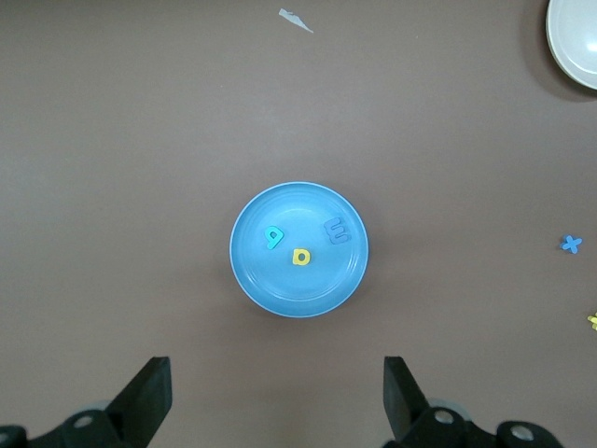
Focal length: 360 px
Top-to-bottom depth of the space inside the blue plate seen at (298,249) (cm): 2.0 cm
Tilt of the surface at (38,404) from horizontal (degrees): 0°
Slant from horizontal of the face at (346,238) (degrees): 13°
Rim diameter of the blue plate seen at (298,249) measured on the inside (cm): 18.6 cm
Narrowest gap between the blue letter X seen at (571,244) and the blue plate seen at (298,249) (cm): 29.4 cm
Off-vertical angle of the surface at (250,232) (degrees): 70°
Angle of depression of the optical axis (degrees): 83°
